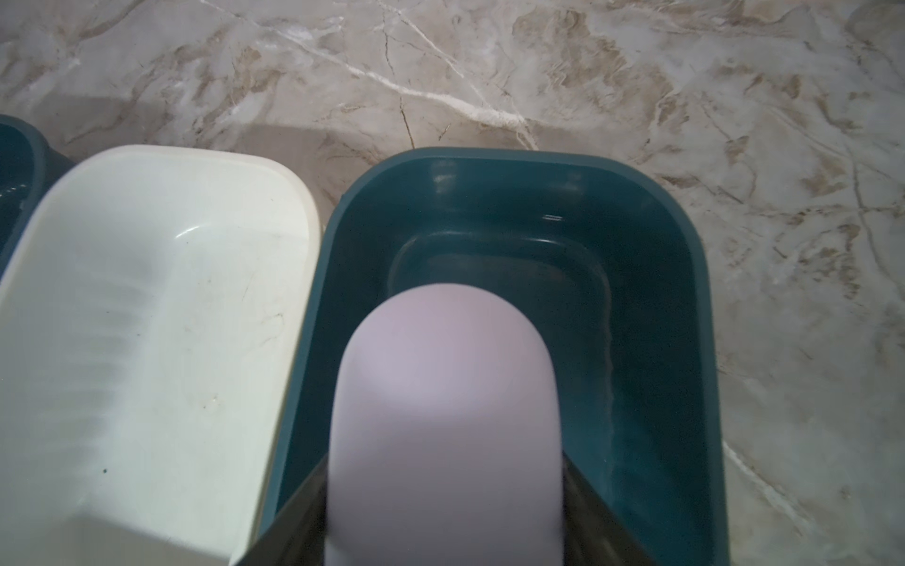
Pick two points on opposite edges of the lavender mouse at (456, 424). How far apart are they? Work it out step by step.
Actual size ≈ 5.2 cm
Opposite edges: (331, 424), (560, 424)
Size in the image = 560 − 331 = 229 px
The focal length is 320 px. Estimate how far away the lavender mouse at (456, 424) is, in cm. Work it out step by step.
Distance from the camera = focal length × actual size / size in the image = 320 × 5.2 / 229 = 7.3 cm
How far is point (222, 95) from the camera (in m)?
0.256
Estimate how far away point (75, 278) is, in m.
0.179
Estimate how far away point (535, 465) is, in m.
0.069
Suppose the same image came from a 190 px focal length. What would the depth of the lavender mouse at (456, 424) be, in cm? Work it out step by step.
Distance from the camera = focal length × actual size / size in the image = 190 × 5.2 / 229 = 4.3 cm
